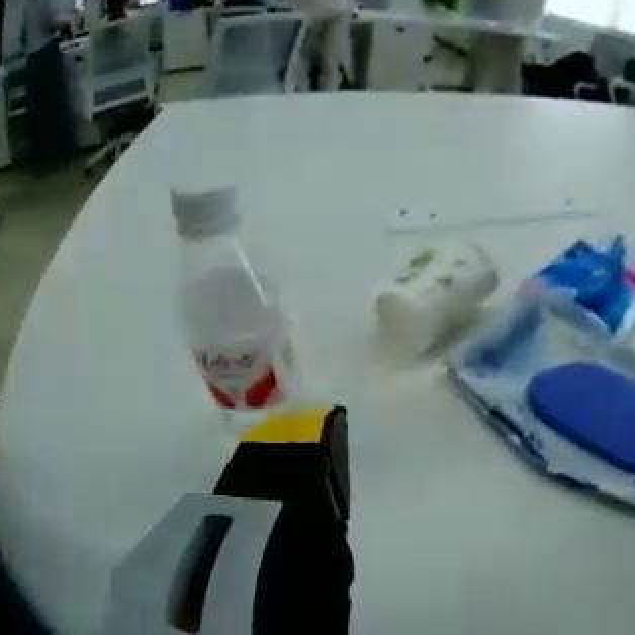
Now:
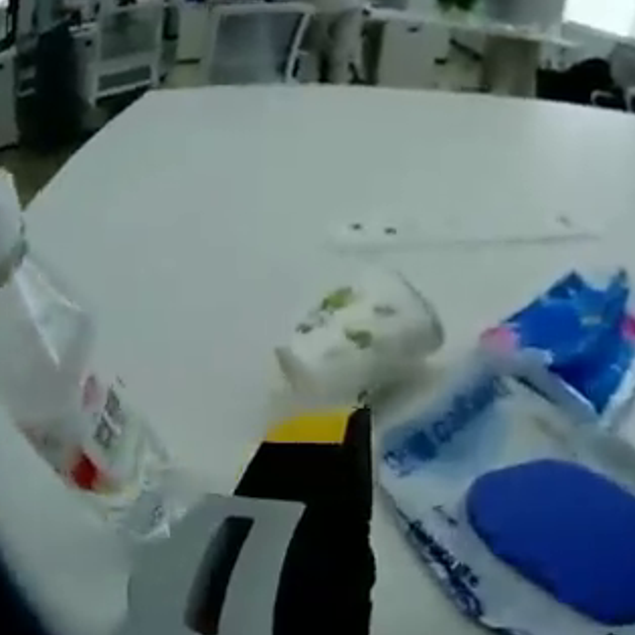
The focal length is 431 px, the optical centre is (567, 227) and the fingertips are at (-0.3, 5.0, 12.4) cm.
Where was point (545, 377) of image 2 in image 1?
[572, 308]
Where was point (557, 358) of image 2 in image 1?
[581, 294]
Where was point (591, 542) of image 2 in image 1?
[616, 416]
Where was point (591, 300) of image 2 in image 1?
[596, 259]
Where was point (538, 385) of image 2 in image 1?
[566, 315]
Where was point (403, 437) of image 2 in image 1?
[476, 352]
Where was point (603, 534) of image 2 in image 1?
[624, 413]
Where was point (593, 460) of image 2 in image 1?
[611, 363]
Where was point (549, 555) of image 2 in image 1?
[588, 427]
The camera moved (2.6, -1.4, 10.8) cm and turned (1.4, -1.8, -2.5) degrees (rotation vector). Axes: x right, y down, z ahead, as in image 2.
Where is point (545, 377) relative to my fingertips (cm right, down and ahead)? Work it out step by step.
In image 1: (572, 308)
Lens distortion: too large to triangulate
Estimated depth ≈ 24.7 cm
Right of the camera ≈ -1.3 cm
Down from the camera ≈ 9.0 cm
From the fingertips = (right, down, depth) - fingertips = (-1.3, 9.0, 24.7) - (-0.3, 5.0, 12.4) = (-1.0, 4.0, 12.3) cm
Between the fingers? no
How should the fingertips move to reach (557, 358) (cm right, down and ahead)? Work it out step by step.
In image 1: (581, 294)
Lens distortion: too large to triangulate
Estimated depth ≈ 27.0 cm
Right of the camera ≈ -0.7 cm
Down from the camera ≈ 8.5 cm
From the fingertips = (right, down, depth) - fingertips = (-0.7, 8.5, 27.0) - (-0.3, 5.0, 12.4) = (-0.4, 3.5, 14.6) cm
Between the fingers? no
